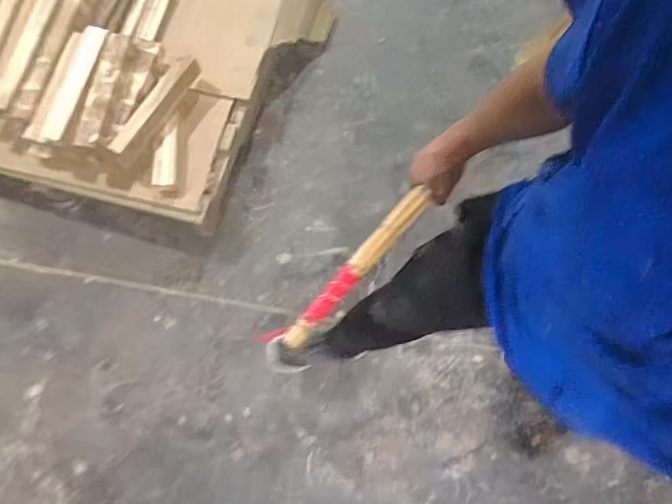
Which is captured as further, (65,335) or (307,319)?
(65,335)

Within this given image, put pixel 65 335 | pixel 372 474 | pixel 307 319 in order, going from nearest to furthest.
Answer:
pixel 307 319 → pixel 372 474 → pixel 65 335

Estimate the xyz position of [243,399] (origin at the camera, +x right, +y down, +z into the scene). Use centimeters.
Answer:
(-27.3, 43.9, 147.9)

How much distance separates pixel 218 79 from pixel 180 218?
20.07 inches

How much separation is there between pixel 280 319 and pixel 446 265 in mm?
846

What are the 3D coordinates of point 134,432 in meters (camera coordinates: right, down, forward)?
(-0.592, 0.531, 1.474)

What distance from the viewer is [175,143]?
4.860 feet

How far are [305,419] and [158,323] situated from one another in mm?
536

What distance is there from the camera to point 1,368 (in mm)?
1550

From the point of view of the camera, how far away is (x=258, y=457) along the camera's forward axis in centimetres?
145.4

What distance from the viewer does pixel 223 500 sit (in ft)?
4.687

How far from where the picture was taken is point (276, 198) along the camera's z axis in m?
1.632

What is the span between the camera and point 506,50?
1726mm

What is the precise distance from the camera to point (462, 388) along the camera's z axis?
147.6 centimetres

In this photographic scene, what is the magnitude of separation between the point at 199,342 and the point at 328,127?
0.816 meters

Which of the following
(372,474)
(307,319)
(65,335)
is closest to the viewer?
(307,319)

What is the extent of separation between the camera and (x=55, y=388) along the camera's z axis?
58.33 inches

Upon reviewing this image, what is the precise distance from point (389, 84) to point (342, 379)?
3.274ft

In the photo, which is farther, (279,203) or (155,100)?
(279,203)

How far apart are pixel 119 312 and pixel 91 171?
43.9 cm

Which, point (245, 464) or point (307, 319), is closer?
point (307, 319)

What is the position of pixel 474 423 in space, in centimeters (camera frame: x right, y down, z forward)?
(41.3, 51.3, 146.1)

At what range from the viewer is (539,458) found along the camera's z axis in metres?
1.428
